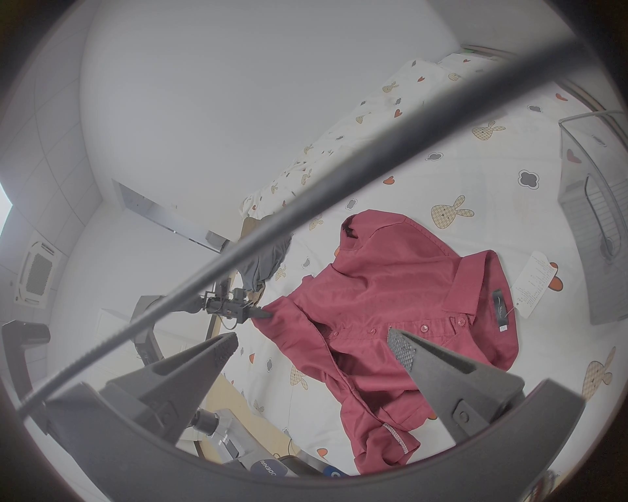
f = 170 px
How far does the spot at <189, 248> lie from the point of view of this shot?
~321.4 cm
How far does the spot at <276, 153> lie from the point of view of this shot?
~108.2 cm
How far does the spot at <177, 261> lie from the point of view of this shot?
~288.0 cm
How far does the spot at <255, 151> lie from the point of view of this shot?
~108.6 cm
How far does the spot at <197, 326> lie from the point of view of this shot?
~224.0 cm
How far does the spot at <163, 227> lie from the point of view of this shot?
~290.1 cm
